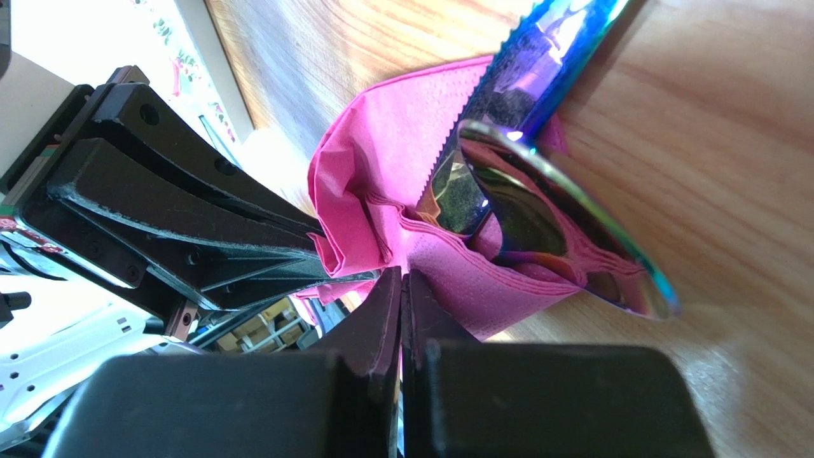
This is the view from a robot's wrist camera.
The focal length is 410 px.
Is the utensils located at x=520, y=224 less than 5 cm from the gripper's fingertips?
No.
